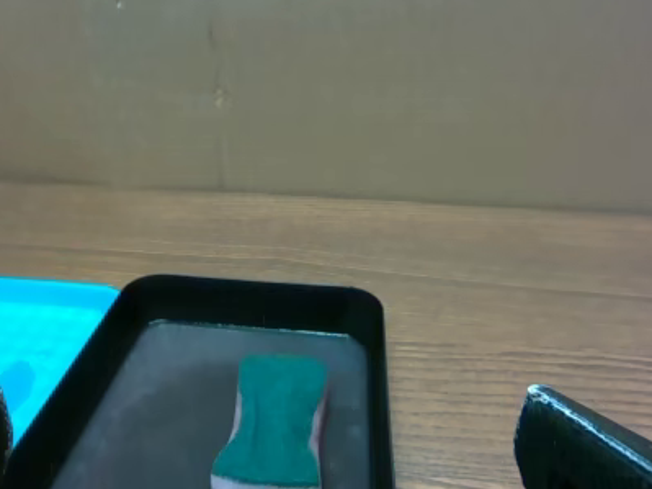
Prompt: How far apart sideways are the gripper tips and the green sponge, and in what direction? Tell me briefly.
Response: From here, 0.003 m right.

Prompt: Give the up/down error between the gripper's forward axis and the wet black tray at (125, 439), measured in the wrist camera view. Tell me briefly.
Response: Roughly 0.176 m down.

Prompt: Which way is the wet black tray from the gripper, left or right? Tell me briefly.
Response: Left.

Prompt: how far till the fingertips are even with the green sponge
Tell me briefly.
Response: Roughly 0.117 m ahead of the tips.

